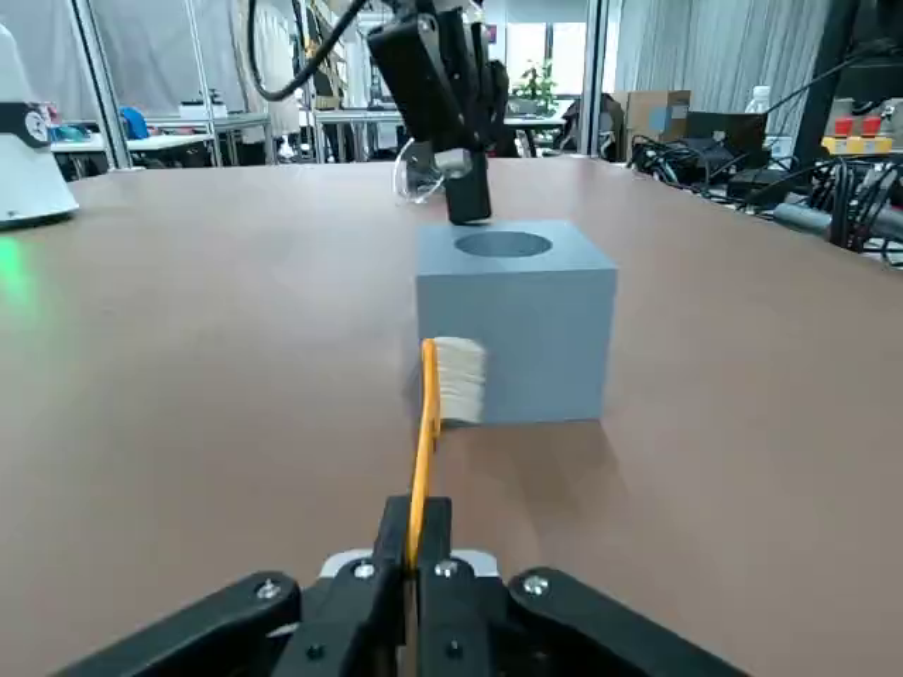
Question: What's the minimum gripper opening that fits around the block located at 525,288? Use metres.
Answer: 0.086 m

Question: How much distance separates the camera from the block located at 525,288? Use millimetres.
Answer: 235 mm

